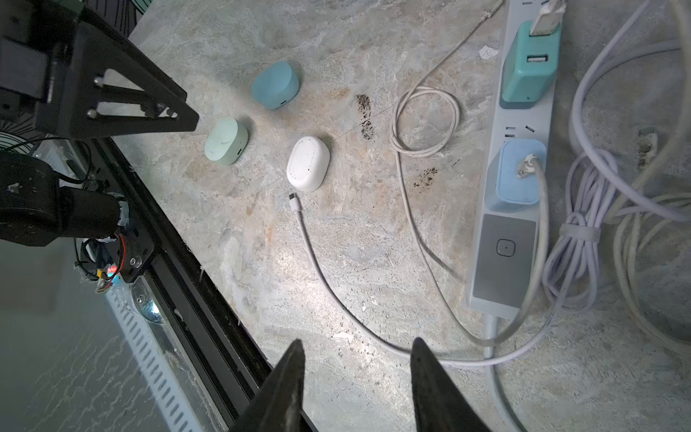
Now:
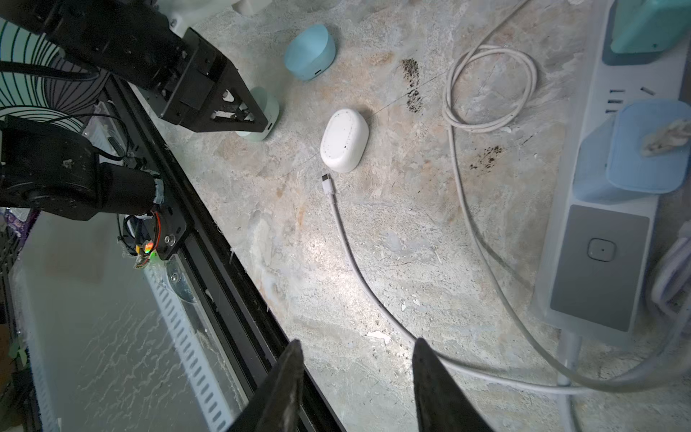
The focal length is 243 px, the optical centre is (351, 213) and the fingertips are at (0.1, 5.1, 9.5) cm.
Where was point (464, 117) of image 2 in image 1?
[407, 144]
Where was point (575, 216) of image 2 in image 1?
[487, 223]
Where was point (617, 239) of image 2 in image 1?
[515, 239]
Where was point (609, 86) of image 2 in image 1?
[505, 124]
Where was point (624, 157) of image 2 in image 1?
[506, 179]
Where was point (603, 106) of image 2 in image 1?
[502, 139]
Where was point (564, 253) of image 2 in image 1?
[481, 252]
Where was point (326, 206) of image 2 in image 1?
[293, 222]
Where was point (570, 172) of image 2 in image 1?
[483, 189]
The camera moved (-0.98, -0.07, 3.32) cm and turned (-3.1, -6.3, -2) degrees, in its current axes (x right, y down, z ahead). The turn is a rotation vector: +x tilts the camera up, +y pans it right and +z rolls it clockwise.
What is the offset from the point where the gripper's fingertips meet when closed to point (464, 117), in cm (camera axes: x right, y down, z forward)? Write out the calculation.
Match in image 1: (407, 144)
Lens distortion: small
With the camera's turn undone = (407, 144) rotated by (3.1, 6.3, 2) degrees = (440, 130)
Parallax in x = 440 − 464 = -24 px
Pixels from centre = 440 − 351 = 89 px
Depth = (focal length × move right − pixels from centre × move ahead) ÷ parallax = (243 × (-0.98) − 89 × 3.32) ÷ (-24) = (-238.14 − 295.48) ÷ (-24) = -533.62 ÷ (-24) = 22.2 cm
Right of the camera ≈ 10.2 cm
Down from the camera ≈ -8.2 cm
Offset = (right, down, depth) − fingertips = (10.2, -8.2, 22.2) − (0.1, 5.1, 9.5) = (10.1, -13.3, 12.7) cm
Between the fingers? no
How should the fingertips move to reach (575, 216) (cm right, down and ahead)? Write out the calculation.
Match in image 1: (487, 223)
Lens distortion: small
With the camera's turn undone = (487, 223) rotated by (3.1, 6.3, 2) degrees = (524, 216)
Parallax in x = 524 − 575 = -51 px
Pixels from centre = 524 − 351 = 173 px
Depth = (focal length × move right − pixels from centre × move ahead) ÷ parallax = (243 × (-0.98) − 173 × 3.32) ÷ (-51) = (-238.14 − 574.36) ÷ (-51) = -812.5 ÷ (-51) = 15.9 cm
Right of the camera = (x − centre x) × depth ÷ focal length = (575 − 351) × 15.9 ÷ 243 = 14.7 cm
Down from the camera = (y − centre y) × depth ÷ focal length = (216 − 213) × 15.9 ÷ 243 = 0.2 cm
Offset = (right, down, depth) − fingertips = (14.7, 0.2, 15.9) − (0.1, 5.1, 9.5) = (14.6, -4.9, 6.4) cm
Between the fingers? no
